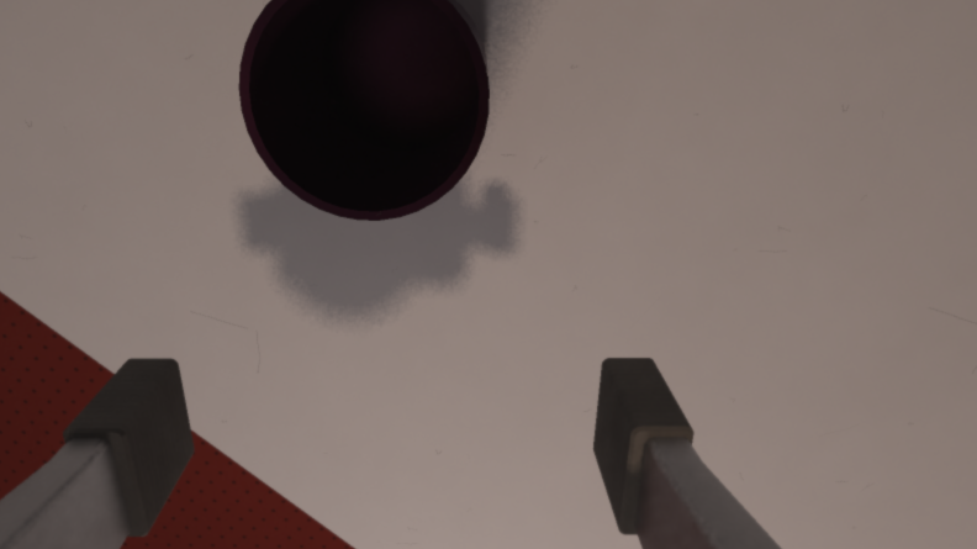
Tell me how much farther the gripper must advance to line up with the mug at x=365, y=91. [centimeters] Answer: 18.1 centimeters from the fingertips.
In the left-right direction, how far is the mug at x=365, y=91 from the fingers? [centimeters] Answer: Something like 2.5 centimeters left.
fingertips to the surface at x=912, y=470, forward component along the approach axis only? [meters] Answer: That'd be 0.170 meters.
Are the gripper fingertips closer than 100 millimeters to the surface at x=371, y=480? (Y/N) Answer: N.
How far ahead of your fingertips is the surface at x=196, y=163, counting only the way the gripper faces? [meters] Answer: Around 0.189 meters forward.
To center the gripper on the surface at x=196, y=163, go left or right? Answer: Left, judging by the image.
